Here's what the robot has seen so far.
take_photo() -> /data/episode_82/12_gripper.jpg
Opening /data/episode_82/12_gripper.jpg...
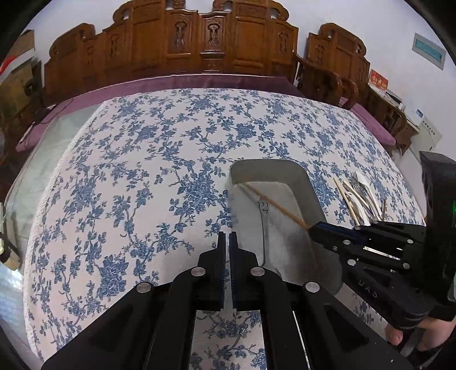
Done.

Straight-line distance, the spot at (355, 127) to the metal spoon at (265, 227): 0.60 m.
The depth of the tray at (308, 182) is 0.25 m.
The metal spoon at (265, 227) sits 0.25 m from the camera.
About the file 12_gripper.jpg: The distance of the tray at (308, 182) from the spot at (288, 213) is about 0.06 m.
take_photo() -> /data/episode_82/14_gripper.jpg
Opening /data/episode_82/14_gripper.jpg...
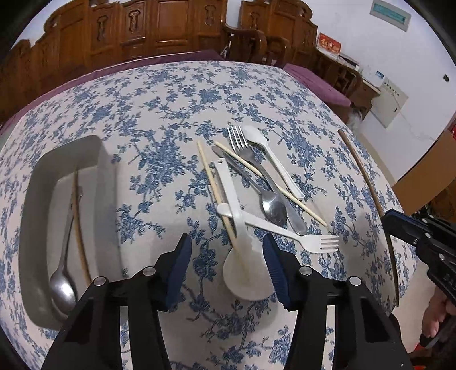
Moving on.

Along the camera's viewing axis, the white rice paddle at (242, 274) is 0.15 m out.
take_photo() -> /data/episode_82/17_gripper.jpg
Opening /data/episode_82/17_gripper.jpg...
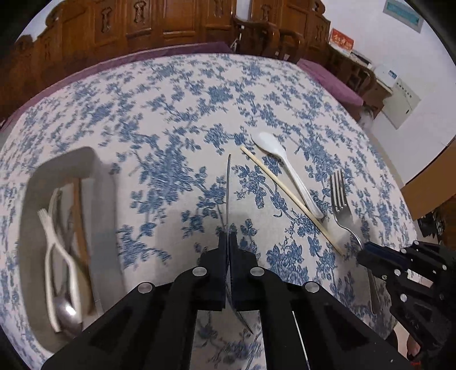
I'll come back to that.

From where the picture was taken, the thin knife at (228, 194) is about 0.19 m away.
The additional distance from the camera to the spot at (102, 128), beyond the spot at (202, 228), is 0.05 m.
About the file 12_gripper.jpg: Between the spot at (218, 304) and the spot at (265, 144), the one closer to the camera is the spot at (218, 304).
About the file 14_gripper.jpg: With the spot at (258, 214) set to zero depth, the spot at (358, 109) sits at 0.96 m.
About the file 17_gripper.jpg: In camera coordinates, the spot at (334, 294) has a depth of 0.15 m.
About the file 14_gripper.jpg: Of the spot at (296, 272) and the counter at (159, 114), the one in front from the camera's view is the spot at (296, 272).
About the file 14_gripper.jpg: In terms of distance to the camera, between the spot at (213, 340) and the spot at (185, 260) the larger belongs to the spot at (213, 340).
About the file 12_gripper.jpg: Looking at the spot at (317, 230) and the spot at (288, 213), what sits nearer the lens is the spot at (317, 230).
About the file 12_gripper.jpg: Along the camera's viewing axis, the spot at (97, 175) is 0.28 m out.
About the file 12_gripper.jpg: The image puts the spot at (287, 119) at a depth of 0.45 m.
